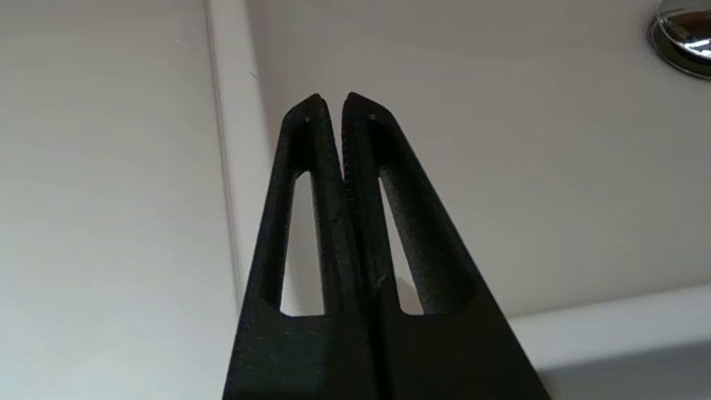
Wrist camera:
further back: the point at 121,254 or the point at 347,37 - The point at 347,37.
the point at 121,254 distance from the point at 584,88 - 29.3 cm.
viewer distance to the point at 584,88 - 41.3 cm.
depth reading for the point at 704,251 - 35.5 cm.
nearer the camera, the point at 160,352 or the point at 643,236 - The point at 160,352.
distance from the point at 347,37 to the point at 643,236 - 19.1 cm.
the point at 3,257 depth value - 26.5 cm.
